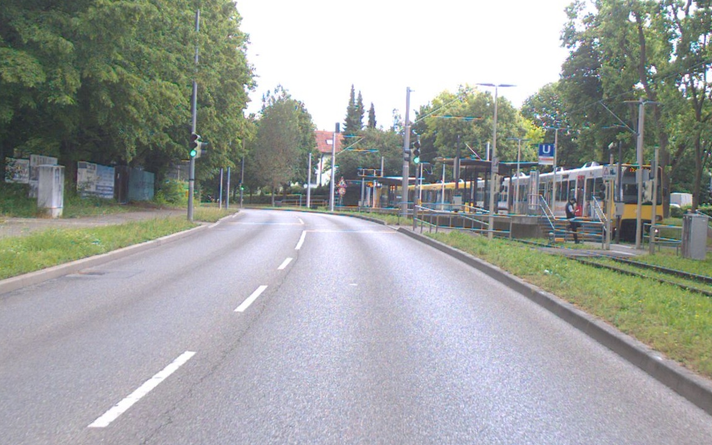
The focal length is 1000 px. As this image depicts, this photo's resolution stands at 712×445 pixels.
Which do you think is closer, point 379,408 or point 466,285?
point 379,408

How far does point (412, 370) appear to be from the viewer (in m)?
8.43

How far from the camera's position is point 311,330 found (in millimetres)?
10632

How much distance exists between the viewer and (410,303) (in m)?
13.1

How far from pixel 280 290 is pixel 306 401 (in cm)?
752

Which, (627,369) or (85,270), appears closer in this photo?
(627,369)

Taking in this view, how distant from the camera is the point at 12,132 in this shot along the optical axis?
112 feet

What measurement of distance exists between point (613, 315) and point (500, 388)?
11.0ft

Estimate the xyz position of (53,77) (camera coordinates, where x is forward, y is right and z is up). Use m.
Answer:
(28.20, -8.37, 3.82)

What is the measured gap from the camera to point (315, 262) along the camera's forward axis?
64.6ft

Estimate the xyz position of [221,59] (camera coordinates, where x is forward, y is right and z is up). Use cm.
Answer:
(5045, -670, 778)

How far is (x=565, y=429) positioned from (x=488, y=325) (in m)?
4.69

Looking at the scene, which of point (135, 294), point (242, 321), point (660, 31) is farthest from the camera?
point (660, 31)

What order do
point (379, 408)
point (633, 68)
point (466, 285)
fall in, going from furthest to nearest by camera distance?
point (633, 68) → point (466, 285) → point (379, 408)

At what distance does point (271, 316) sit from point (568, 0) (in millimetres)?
64807

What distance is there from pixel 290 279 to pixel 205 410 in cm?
919

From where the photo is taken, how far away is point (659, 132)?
201 feet

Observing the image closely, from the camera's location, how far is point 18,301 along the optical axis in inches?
518

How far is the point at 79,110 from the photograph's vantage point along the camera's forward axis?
104ft

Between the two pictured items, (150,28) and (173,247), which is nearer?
(173,247)

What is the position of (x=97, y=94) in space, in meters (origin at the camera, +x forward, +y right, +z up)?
(30.02, -7.60, 3.60)

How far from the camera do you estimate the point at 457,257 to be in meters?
21.3

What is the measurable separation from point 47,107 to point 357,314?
21595mm
